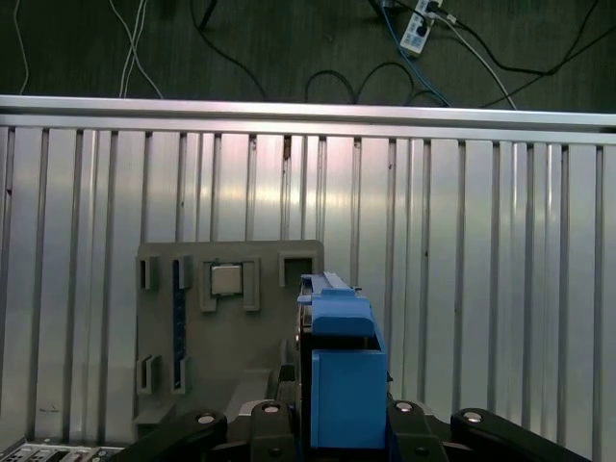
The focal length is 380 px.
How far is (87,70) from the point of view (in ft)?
4.284

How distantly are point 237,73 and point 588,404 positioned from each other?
126.7 centimetres

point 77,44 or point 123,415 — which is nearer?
point 123,415

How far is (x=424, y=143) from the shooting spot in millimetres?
442

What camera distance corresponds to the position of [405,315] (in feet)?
1.418

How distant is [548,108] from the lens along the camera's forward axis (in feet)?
4.286

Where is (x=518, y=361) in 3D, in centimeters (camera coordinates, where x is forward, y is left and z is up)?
(42.9, -24.1, -14.3)

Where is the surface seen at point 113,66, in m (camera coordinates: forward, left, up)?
(1.304, 0.664, 0.581)

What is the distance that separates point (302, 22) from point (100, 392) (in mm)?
1274

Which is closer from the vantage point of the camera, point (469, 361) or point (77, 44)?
point (469, 361)

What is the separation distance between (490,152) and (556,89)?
3.831ft

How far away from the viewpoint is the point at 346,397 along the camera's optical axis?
4.17 inches

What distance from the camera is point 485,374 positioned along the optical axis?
1.404 feet

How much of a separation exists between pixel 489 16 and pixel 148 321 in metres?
1.475

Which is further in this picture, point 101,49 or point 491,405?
point 101,49

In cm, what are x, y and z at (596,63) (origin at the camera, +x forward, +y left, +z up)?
(131.2, -100.9, 59.9)

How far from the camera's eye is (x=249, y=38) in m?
1.297

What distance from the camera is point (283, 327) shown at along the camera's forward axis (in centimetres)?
42.1

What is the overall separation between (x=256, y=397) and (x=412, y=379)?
184mm

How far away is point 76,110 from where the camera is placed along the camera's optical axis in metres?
0.438

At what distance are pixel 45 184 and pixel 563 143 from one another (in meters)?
0.602
